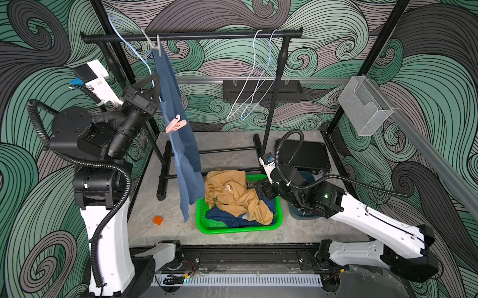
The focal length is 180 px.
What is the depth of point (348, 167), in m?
1.08
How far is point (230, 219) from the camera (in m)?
0.83
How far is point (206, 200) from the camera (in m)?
0.87
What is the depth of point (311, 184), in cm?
45.2
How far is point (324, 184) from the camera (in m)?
0.46
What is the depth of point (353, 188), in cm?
102.7
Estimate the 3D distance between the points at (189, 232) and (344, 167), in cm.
95.9
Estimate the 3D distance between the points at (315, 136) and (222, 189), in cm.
76.5
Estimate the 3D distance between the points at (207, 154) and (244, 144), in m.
0.25
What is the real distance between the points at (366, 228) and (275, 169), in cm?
24.5
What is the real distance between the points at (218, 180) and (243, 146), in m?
0.40
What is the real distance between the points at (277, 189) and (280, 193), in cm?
1.6
